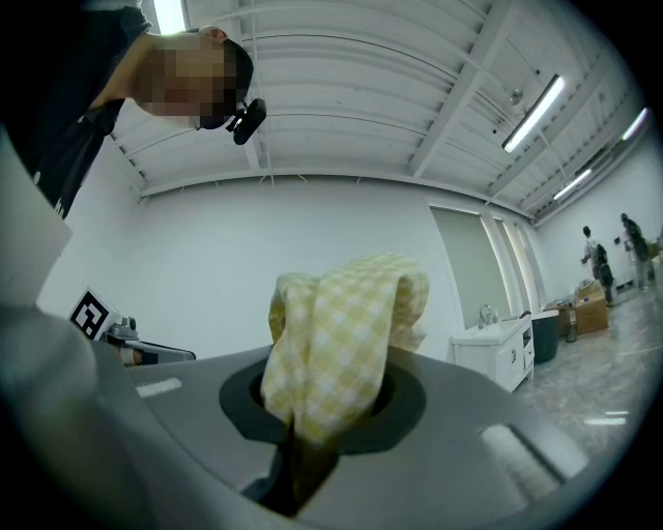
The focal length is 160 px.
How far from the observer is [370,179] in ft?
6.061

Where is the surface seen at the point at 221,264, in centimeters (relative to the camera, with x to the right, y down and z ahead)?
(-101.7, 1.4, 126.7)

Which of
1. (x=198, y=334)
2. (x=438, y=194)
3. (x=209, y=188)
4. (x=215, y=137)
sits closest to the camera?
(x=198, y=334)

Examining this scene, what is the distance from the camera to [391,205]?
67.27 inches

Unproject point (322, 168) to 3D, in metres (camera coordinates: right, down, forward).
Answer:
(-0.101, -1.036, 1.557)

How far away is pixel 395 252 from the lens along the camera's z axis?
1.477 meters

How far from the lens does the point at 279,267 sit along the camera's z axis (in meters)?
1.310

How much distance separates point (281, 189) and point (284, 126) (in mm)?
671

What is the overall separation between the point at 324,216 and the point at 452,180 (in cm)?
202.8

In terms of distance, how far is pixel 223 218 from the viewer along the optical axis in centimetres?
144.4

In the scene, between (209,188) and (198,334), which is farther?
(209,188)

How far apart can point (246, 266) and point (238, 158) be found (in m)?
1.285

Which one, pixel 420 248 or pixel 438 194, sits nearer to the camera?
pixel 420 248

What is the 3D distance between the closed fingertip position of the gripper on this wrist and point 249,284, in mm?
1328

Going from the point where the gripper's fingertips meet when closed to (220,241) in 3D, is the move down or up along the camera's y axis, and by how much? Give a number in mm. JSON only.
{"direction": "up", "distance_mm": 263}

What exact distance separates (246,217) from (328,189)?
37.72 inches

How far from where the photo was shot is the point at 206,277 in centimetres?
120.5

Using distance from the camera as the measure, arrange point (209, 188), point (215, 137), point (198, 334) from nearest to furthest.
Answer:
point (198, 334), point (215, 137), point (209, 188)

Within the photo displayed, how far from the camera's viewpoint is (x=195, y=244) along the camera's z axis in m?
1.307

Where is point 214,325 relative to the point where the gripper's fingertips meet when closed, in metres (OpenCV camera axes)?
(-0.959, 0.465, 0.963)

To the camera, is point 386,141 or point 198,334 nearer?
point 198,334

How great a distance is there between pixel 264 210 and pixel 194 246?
0.833 meters

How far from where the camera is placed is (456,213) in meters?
2.007

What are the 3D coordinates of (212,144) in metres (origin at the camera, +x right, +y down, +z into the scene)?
(-1.284, -1.282, 1.202)

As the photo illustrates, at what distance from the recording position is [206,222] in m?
1.415

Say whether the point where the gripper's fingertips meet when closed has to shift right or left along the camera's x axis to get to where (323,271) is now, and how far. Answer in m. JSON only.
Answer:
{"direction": "left", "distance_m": 0.064}

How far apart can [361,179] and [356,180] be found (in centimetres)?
8.1
